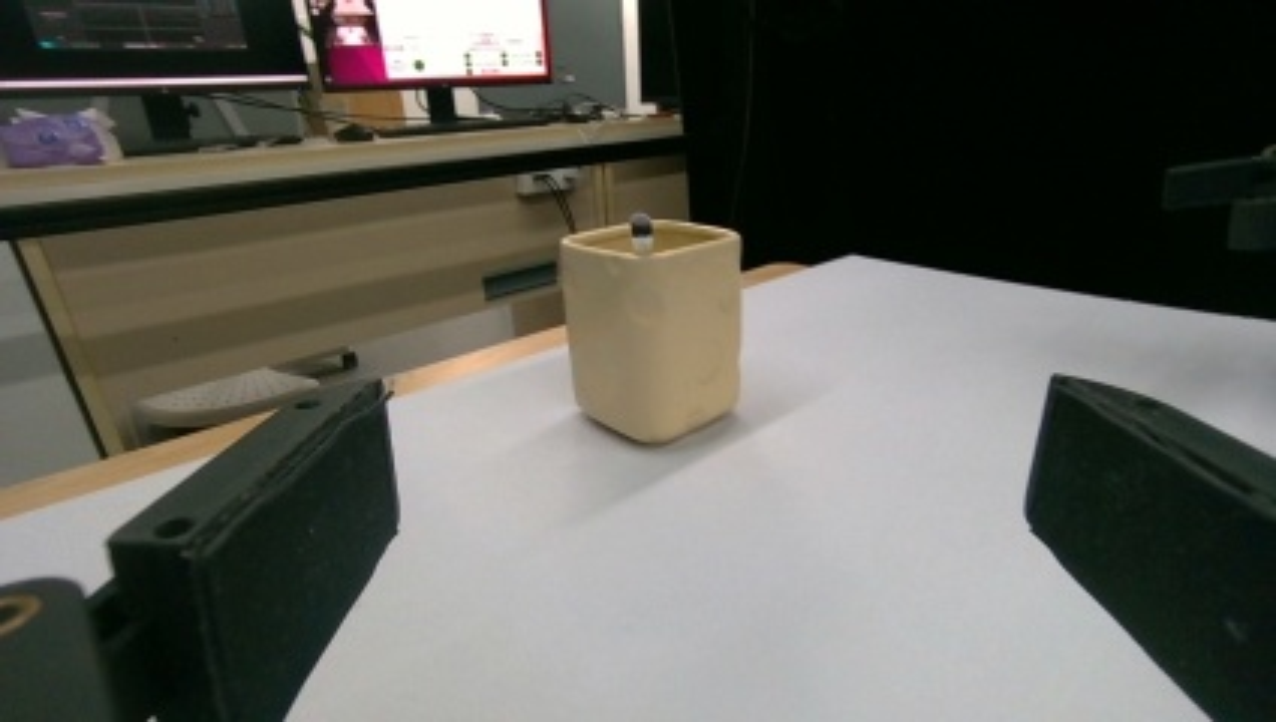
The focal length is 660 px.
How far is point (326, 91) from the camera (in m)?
1.588
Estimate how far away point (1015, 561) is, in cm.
26.2
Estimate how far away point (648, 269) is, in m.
0.319
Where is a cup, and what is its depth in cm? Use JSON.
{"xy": [654, 335], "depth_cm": 33.2}
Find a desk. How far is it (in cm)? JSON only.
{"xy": [305, 227], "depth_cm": 132.5}
